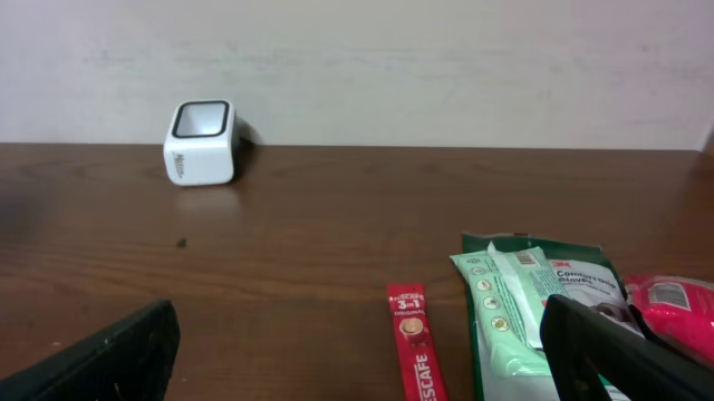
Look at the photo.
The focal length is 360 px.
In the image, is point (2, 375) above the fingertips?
no
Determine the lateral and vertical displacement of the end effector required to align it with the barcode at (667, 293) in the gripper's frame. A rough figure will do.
23 cm right and 10 cm down
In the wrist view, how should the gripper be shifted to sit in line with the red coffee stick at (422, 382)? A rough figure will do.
5 cm right and 15 cm down
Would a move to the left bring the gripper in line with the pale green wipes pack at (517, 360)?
no
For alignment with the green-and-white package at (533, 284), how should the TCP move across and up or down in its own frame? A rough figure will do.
14 cm right and 11 cm down
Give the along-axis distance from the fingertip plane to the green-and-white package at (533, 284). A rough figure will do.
16 cm
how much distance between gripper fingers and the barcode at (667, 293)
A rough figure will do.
29 cm
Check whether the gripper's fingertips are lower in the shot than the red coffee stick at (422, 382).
no
